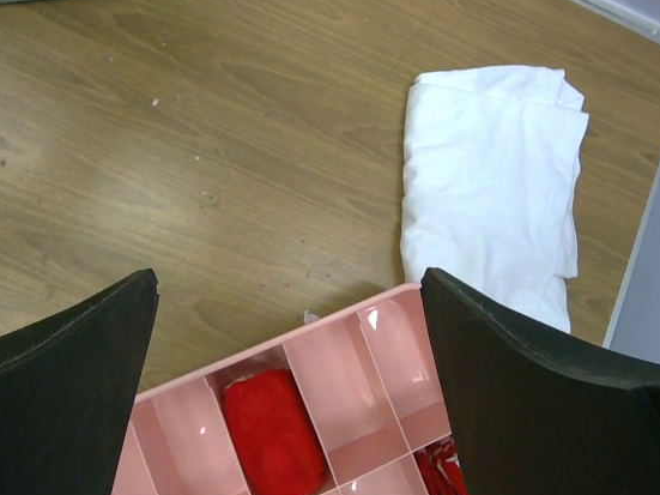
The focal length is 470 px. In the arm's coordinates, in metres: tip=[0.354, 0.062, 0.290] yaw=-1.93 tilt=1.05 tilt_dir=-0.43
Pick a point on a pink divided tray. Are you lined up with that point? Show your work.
Pink divided tray: pixel (361, 364)
Going straight down, the gripper lands at: (265, 293)
Offset right in the image ≈ 0.084 m
Offset up in the image ≈ -0.064 m
Image right, in the arm's axes = (cos(yaw), sin(yaw)) = (cos(-1.93), sin(-1.93)) = (-0.352, -0.936)
Image up, in the arm's axes = (-sin(yaw), cos(yaw)) = (0.936, -0.352)
Move = offset right × image right + offset up × image up = 0.084 × (-0.352, -0.936) + (-0.064) × (0.936, -0.352) = (-0.089, -0.056) m
Target = tip + move = (0.354, 0.062) + (-0.089, -0.056) = (0.265, 0.006) m
Length of the move = √((-0.089)² + (-0.056)²) = 0.105 m
Lined up (within 0.02 m)? 0.105 ≥ 0.02, so no
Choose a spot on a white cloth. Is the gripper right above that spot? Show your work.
White cloth: pixel (494, 134)
Going straight down, the gripper lands at: (265, 293)
Offset right in the image ≈ 0.208 m
Offset up in the image ≈ 0.140 m
Image right, in the arm's axes = (cos(yaw), sin(yaw)) = (cos(-1.93), sin(-1.93)) = (-0.352, -0.936)
Image up, in the arm's axes = (-sin(yaw), cos(yaw)) = (0.936, -0.352)
Move = offset right × image right + offset up × image up = 0.208 × (-0.352, -0.936) + 0.140 × (0.936, -0.352) = (0.058, -0.244) m
Target = tip + move = (0.354, 0.062) + (0.058, -0.244) = (0.412, -0.182) m
Length of the move = √(0.058² + (-0.244)²) = 0.251 m
Lined up (within 0.02 m)? 0.251 ≥ 0.02, so no
